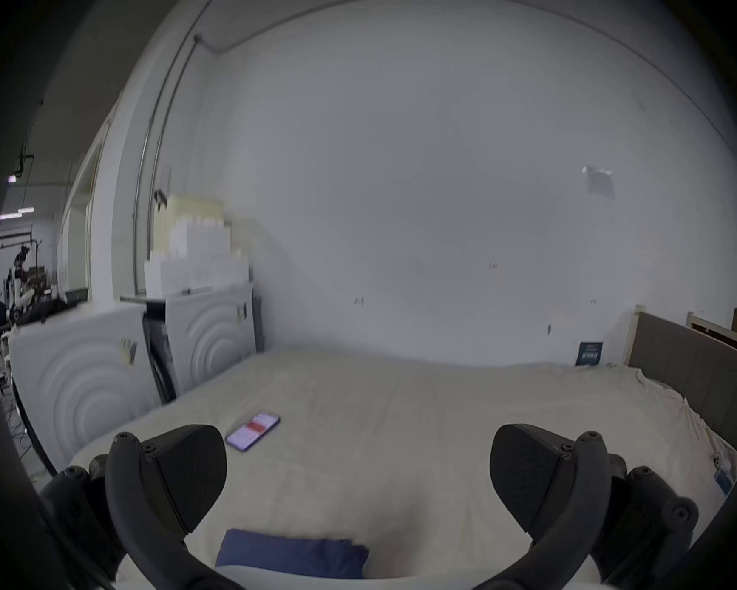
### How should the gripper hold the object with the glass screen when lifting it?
Gently, by its edges

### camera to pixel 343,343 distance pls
Roughly 50.1 inches.

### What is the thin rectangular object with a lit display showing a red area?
It is a smartphone.

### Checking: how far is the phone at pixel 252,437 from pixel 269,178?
Around 52.9 inches.

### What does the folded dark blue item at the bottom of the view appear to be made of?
It appears to be made of soft fabric.

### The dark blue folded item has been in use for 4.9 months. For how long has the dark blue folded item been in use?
4.9 months

